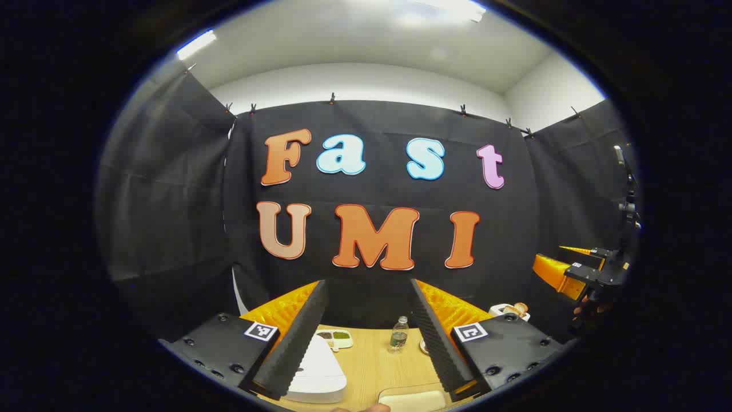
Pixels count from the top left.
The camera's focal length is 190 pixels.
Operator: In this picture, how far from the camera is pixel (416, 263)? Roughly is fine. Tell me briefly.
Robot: The distance between the lens and pixel (416, 263) is 72 cm.
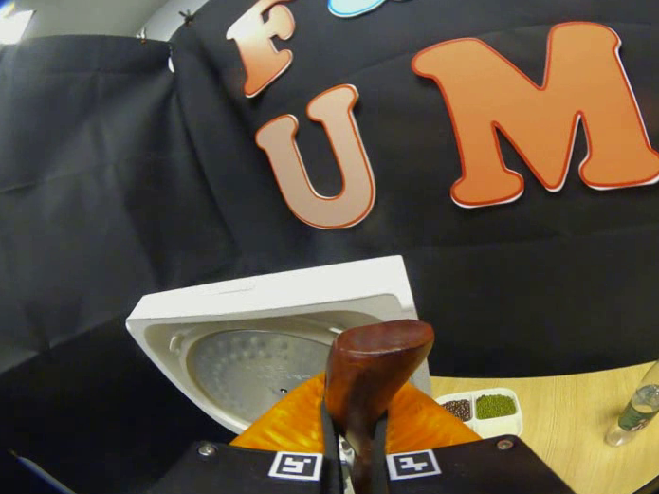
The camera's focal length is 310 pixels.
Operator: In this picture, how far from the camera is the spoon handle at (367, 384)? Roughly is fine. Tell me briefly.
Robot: The distance between the lens and the spoon handle at (367, 384) is 8 cm.
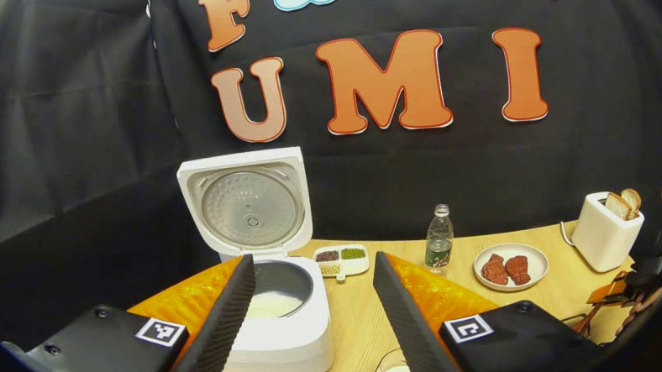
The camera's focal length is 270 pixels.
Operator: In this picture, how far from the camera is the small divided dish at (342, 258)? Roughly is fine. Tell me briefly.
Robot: The distance between the lens and the small divided dish at (342, 258) is 78 cm.
